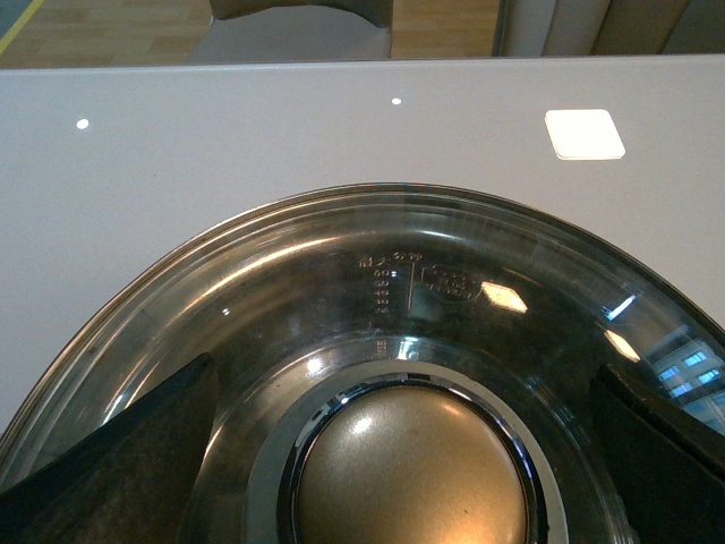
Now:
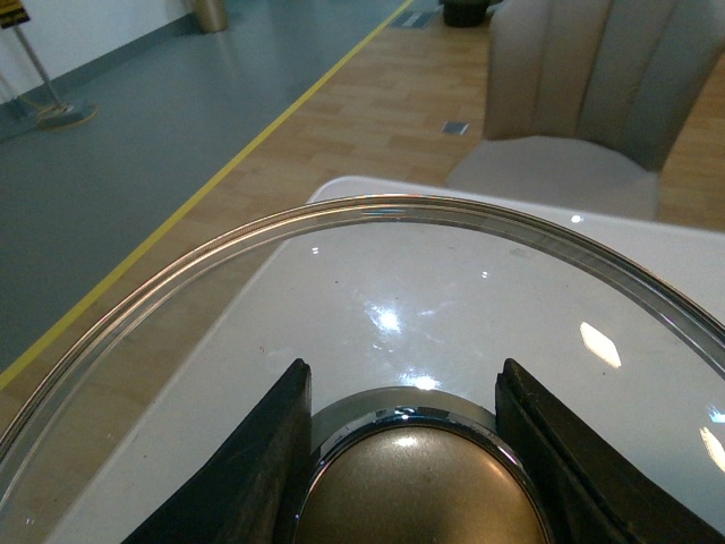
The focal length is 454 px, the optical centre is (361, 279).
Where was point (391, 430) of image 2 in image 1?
moved
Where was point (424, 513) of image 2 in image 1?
moved
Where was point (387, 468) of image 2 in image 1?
moved
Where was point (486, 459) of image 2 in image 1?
moved
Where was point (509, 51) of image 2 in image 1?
out of view
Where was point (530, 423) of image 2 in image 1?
on the gripper
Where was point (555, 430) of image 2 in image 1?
on the gripper
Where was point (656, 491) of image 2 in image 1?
on the gripper
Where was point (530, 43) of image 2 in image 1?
out of view
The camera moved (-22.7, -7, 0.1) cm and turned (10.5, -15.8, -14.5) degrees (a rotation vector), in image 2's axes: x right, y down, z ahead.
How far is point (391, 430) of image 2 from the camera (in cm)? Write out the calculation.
In image 1: it moved, so can't triangulate
Estimated depth ≈ 7.7 cm
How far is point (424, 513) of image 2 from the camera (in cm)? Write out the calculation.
In image 1: it moved, so can't triangulate
Estimated depth ≈ 7.2 cm
